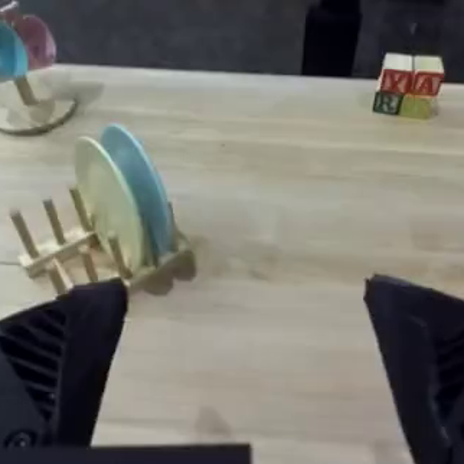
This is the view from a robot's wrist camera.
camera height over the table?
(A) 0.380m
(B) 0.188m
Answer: A
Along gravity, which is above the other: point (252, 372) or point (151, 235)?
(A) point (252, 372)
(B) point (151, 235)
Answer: B
